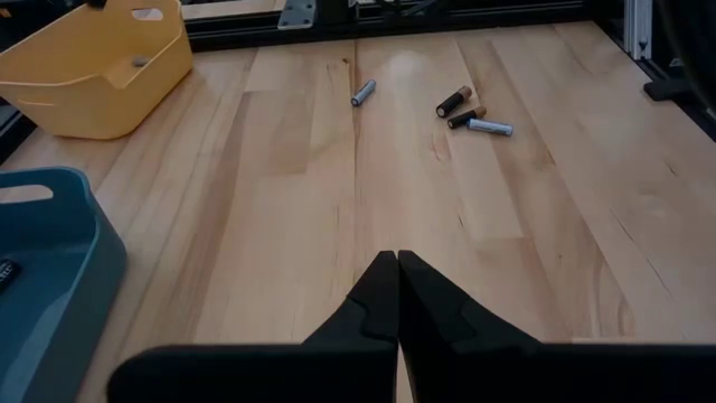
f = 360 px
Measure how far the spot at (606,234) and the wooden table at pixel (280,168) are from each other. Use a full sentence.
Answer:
distance from the spot at (606,234) to the wooden table at pixel (280,168) is roughly 28 cm
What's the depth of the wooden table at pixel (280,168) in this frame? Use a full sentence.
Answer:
Looking through the camera, the wooden table at pixel (280,168) is about 35 cm away.
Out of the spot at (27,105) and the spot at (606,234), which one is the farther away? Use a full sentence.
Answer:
Of the spot at (27,105) and the spot at (606,234), the one farther from the camera is the spot at (27,105).
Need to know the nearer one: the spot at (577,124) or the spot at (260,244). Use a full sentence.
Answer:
Of the spot at (577,124) and the spot at (260,244), the shallower in depth is the spot at (260,244).
